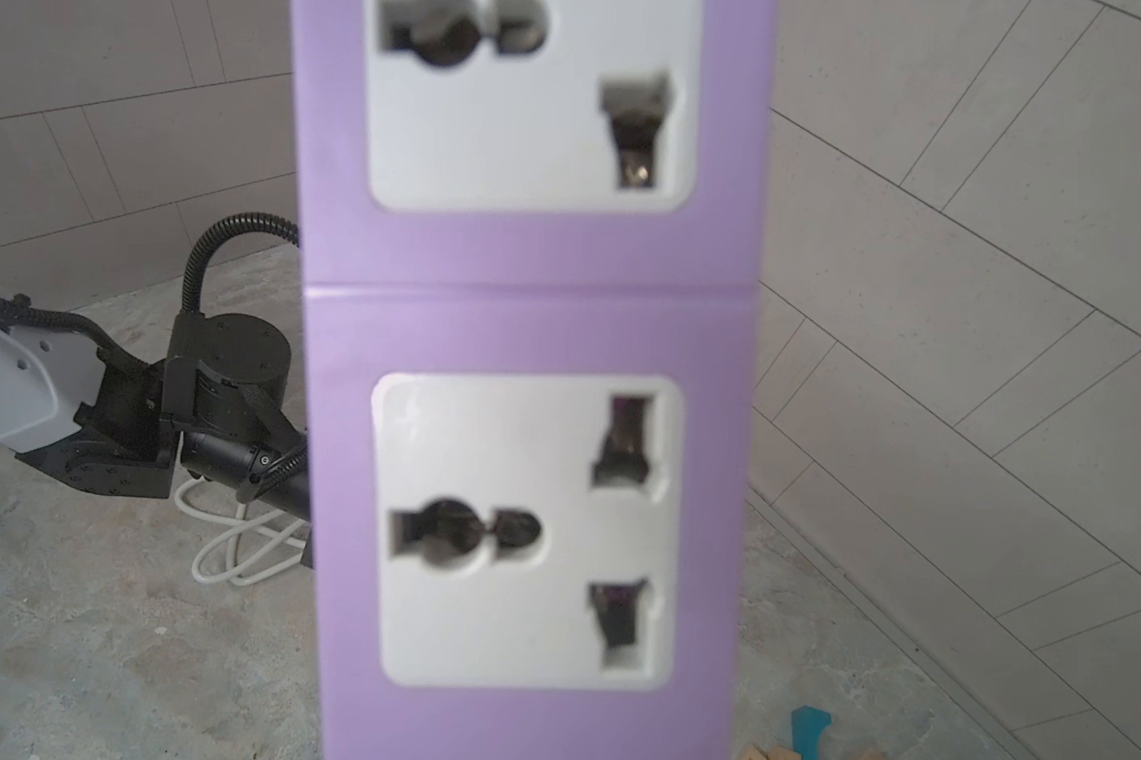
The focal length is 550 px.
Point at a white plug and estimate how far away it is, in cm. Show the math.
Location: (524, 468)
Endpoints: (526, 687), (528, 376)
Apparent size = √((528 - 526)² + (687 - 376)²) = 311 px
Real size ≈ 3.5 cm
Distance from the camera = focal length · real size / apparent size = 550 · 3.5 / 311 = 6.2 cm
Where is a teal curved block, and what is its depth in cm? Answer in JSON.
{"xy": [812, 719], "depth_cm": 50.6}
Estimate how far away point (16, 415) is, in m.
0.313
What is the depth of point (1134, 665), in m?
0.464
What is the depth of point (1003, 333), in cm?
43.5
